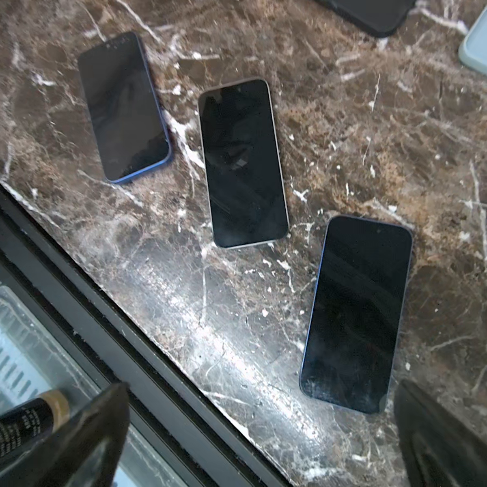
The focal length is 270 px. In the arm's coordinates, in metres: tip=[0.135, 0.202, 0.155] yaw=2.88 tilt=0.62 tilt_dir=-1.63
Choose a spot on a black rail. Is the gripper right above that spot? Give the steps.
Black rail: at (87, 286)
Spot straight below the gripper: (282, 326)
Error right in the image ≈ -0.190 m
Error up in the image ≈ 0.034 m
Image right, in the arm's axes = (cos(yaw), sin(yaw)) = (cos(2.88), sin(2.88)) = (-0.966, 0.259)
Image up, in the arm's axes = (-sin(yaw), cos(yaw)) = (-0.259, -0.966)
Move = error right × image right + error up × image up = -0.190 × (-0.966, 0.259) + 0.034 × (-0.259, -0.966) = (0.175, -0.082) m
New position = tip + move = (0.135, 0.202) + (0.175, -0.082) = (0.310, 0.120) m
Distance to move = √(0.175² + (-0.082)²) = 0.193 m
Lined up (within 0.02 m)? 0.193 ≥ 0.02, so no
